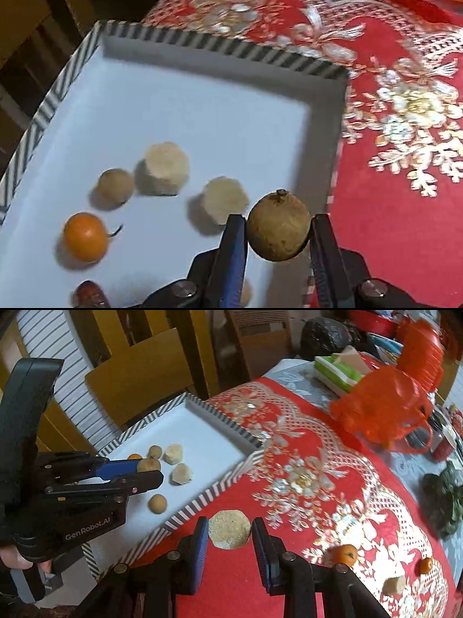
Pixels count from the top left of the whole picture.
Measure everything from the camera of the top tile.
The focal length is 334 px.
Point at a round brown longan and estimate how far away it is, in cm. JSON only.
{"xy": [280, 227], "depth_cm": 10.9}
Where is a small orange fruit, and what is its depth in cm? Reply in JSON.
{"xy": [86, 237], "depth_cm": 17.8}
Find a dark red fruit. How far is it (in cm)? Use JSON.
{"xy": [90, 295], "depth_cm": 17.0}
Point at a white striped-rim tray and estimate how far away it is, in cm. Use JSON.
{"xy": [195, 120], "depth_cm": 25.5}
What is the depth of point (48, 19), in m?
0.505
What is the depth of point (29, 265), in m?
0.185
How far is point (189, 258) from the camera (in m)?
0.205
